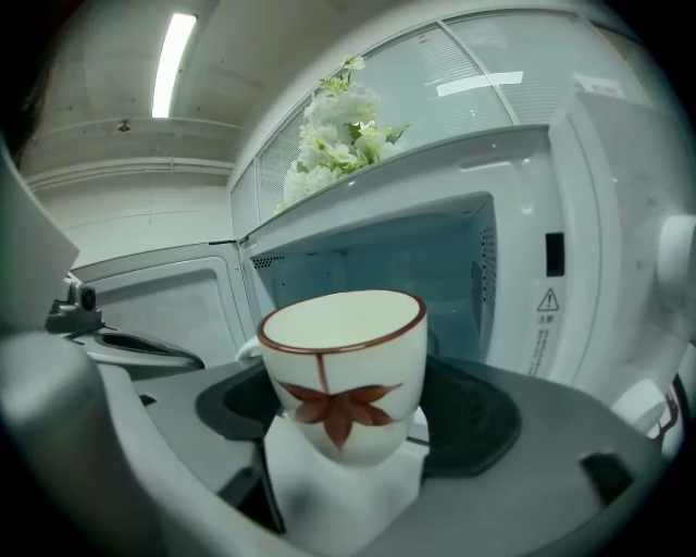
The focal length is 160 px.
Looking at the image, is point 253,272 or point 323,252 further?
point 323,252

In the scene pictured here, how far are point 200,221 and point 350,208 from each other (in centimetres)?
312.6

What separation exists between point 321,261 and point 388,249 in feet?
0.51

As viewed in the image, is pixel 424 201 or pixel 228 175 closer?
pixel 424 201

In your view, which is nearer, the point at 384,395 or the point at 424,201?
the point at 384,395

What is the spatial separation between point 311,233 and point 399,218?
0.08 m

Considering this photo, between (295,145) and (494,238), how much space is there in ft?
5.34

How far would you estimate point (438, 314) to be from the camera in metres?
0.31

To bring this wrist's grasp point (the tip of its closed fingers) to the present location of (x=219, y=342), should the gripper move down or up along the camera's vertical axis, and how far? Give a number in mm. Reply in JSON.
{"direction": "down", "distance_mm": 45}

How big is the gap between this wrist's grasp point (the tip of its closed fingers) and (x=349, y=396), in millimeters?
58

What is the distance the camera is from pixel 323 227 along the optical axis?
13.2 cm

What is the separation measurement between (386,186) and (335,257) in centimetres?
31.8

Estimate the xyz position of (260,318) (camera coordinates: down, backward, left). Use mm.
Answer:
(66, -238, 138)

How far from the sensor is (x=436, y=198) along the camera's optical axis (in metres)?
0.08

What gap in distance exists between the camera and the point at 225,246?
20.4 cm

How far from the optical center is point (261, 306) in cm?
23.8

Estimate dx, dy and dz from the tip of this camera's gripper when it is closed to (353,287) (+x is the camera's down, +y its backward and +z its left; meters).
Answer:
(-0.023, -0.329, -0.023)

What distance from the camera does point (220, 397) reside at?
4.0cm

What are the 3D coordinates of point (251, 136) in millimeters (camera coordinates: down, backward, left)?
(-1851, -1588, 1267)

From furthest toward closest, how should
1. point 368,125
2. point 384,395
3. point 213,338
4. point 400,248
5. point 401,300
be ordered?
point 400,248, point 213,338, point 368,125, point 401,300, point 384,395

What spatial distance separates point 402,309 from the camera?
2.68 inches

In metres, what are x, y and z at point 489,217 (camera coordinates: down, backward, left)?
(-0.034, -0.073, -0.081)

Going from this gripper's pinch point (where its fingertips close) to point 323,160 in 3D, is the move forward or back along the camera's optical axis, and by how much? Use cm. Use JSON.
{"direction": "forward", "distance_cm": 2.1}

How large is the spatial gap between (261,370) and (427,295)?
340 millimetres

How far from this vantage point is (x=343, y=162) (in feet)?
0.38

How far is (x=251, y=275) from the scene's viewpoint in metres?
0.23

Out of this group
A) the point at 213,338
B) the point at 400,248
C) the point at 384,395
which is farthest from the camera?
the point at 400,248
